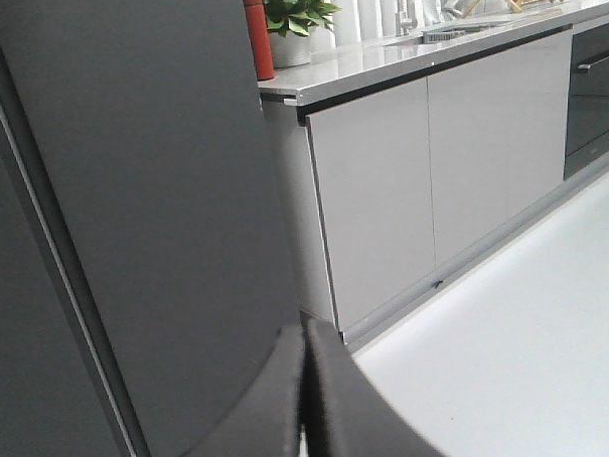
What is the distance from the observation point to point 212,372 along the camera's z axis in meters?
1.121

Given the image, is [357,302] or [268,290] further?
[357,302]

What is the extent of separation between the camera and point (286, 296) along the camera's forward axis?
1170mm

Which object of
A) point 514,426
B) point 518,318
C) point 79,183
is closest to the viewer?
point 79,183

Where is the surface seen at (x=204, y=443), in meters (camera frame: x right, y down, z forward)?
(-0.014, 0.030, 0.070)

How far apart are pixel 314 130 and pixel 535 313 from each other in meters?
0.792

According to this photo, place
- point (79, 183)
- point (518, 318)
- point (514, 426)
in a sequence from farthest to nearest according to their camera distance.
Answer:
point (518, 318) → point (514, 426) → point (79, 183)

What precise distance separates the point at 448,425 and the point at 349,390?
3.658 feet

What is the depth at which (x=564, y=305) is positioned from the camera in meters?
1.409

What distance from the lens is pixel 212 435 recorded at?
0.238 ft

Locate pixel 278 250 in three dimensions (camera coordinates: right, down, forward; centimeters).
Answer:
(-6.0, 5.0, 113.7)

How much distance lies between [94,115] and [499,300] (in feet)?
3.868

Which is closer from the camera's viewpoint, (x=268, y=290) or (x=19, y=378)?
(x=19, y=378)

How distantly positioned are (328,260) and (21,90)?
83.8 centimetres

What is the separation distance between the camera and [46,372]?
3.012ft

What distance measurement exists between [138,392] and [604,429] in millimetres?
967

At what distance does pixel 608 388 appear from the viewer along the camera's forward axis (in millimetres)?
1132

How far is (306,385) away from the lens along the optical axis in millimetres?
92

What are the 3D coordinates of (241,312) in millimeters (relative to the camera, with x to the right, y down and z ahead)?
(-142, 188, 1110)

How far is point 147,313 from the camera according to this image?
0.995 m

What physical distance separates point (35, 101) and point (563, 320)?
4.360ft

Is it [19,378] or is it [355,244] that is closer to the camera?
[19,378]

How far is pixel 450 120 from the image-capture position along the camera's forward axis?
62.04 inches
